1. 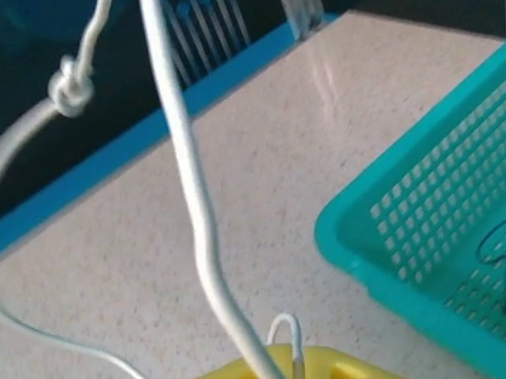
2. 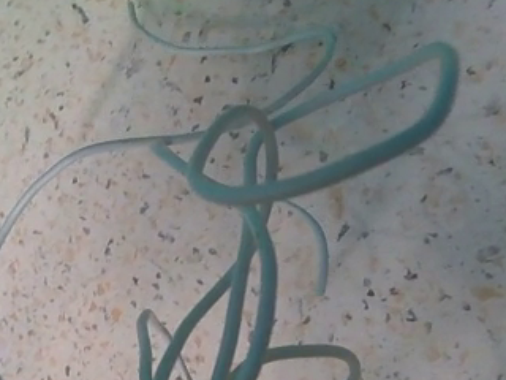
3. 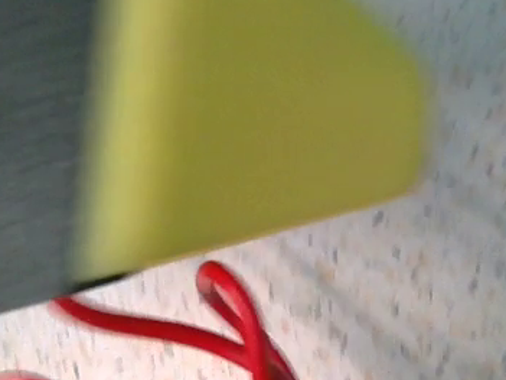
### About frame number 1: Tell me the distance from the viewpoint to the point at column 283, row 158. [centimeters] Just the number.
56.2

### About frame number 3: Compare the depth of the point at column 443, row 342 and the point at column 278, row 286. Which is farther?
point at column 278, row 286

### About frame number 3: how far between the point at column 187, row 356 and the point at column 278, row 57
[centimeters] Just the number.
15.3

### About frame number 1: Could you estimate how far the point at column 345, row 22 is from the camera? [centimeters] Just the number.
74.3

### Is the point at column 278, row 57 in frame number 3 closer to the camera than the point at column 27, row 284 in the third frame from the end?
yes

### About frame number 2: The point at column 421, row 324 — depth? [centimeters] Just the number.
14.1

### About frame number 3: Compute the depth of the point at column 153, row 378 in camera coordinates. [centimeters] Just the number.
18.7

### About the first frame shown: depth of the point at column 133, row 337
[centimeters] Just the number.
45.4

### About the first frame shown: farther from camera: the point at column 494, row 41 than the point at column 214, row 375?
yes

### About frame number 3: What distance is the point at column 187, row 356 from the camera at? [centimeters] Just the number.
18.4

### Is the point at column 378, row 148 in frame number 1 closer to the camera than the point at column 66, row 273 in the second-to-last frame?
no

